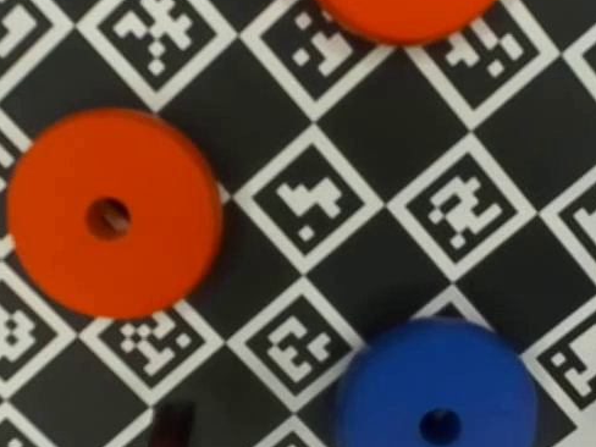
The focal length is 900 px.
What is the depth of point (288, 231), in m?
0.165
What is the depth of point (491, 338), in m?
0.163
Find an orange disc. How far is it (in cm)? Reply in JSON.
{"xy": [115, 202], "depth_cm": 16.0}
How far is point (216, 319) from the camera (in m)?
0.170
